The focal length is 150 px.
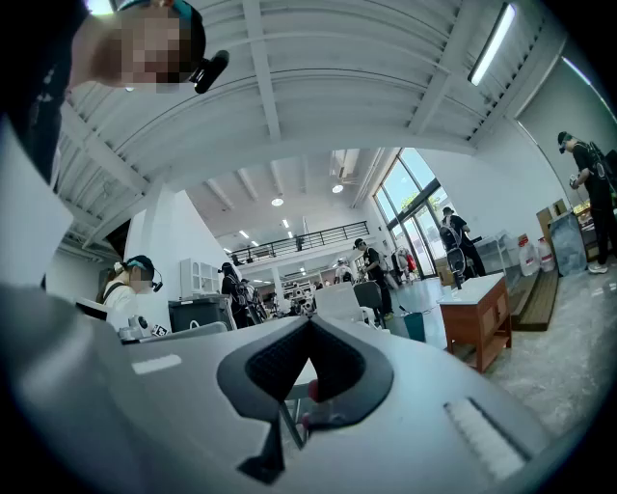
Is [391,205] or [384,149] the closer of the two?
[384,149]

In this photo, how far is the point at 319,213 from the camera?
6.986 meters

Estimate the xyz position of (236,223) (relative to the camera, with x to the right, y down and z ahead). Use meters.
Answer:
(-3.606, -1.070, 6.582)

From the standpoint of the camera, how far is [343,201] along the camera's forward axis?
7209 millimetres

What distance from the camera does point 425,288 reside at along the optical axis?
3.140 m

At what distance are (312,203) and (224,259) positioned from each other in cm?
471.7

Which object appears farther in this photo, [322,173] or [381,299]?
[322,173]

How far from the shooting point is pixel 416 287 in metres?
3.703

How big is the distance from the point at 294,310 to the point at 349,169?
19.871 feet

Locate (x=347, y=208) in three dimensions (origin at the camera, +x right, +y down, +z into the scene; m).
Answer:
(1.850, -1.859, 7.181)

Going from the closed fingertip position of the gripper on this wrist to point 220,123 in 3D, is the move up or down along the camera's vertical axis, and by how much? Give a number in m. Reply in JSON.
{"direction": "up", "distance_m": 1.298}

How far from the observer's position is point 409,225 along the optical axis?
4691 mm

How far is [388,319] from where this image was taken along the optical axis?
2205 millimetres

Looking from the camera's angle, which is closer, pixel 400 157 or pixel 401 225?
pixel 400 157

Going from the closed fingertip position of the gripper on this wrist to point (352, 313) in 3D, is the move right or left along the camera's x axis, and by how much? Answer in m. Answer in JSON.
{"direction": "right", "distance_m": 0.436}

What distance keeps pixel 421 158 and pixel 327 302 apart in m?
4.710

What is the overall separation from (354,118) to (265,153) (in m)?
1.109

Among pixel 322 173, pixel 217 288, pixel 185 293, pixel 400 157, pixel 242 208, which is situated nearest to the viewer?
pixel 185 293

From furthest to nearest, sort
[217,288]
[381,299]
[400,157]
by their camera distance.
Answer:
1. [400,157]
2. [217,288]
3. [381,299]

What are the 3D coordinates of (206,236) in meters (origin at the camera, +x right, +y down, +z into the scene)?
(-2.734, -0.225, 3.349)

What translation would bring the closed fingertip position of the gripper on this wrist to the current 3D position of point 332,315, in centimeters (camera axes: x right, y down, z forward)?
(22.7, 68.7, 133.0)

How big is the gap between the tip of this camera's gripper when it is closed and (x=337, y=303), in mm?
1527

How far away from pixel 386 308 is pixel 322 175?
5531 millimetres

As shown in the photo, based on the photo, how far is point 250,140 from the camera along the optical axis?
1.320 meters

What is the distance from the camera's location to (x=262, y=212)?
669.1 cm

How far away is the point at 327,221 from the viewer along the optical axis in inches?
276.39

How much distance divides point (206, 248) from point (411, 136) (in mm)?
4636
